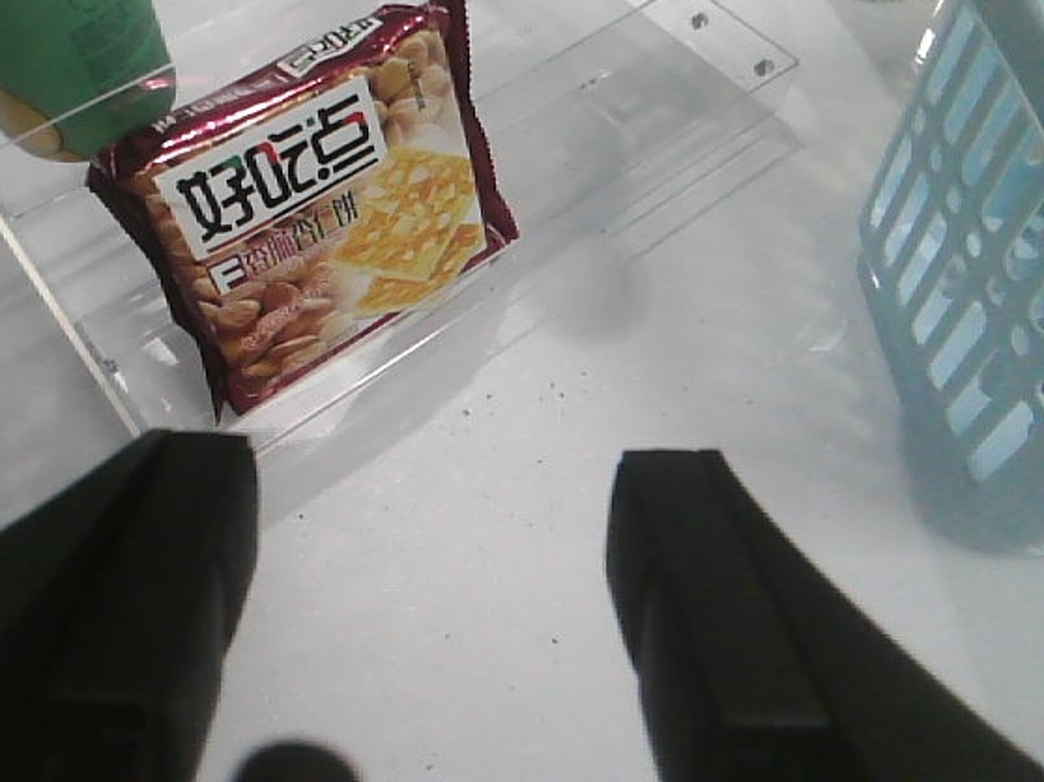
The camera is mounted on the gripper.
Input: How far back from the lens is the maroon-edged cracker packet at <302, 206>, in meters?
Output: Close to 0.325 m.
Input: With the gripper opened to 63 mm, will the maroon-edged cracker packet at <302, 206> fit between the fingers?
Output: No.
